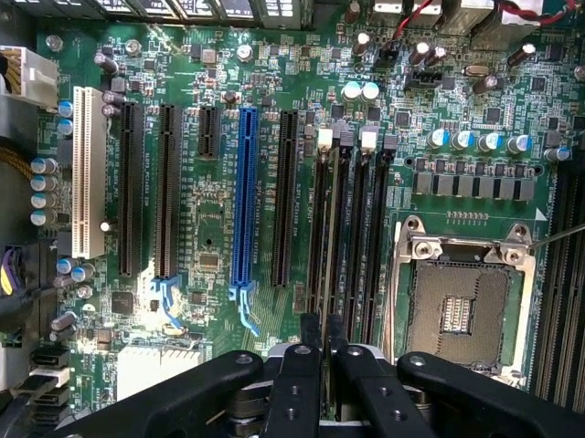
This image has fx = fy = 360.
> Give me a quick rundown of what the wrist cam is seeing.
A green motherboard fills most of the view, with a row of long expansion slots on the left and middle and a metal-framed CPU socket on the right. Black memory-style slots sit between them and more run along the right edge. A black gripper reaches in from the bottom centre.
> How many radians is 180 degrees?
π, about 3.14 rad
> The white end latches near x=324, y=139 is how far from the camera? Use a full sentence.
In camera coordinates, the white end latches near x=324, y=139 has a depth of 6.6 inches.
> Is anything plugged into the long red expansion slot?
That slot is blue, not red, and it's empty.
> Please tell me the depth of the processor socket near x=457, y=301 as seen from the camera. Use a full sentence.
The z-distance from the camera to the processor socket near x=457, y=301 is 7.5 inches.
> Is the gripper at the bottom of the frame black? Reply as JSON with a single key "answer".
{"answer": "yes"}
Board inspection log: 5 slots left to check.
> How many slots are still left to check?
5 slots
